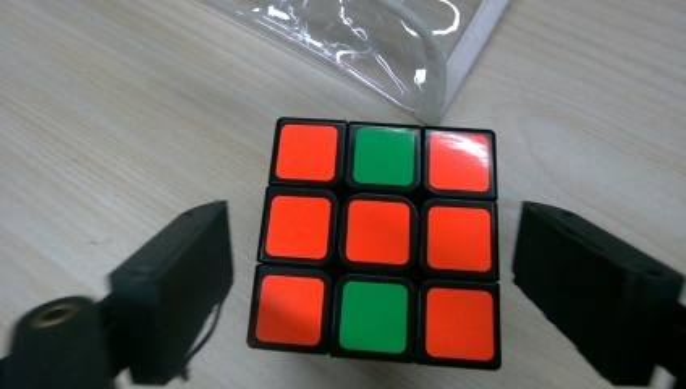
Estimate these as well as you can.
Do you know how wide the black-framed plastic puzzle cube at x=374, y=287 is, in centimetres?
5.5 centimetres
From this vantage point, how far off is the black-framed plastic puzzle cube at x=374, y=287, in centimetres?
8.0 centimetres
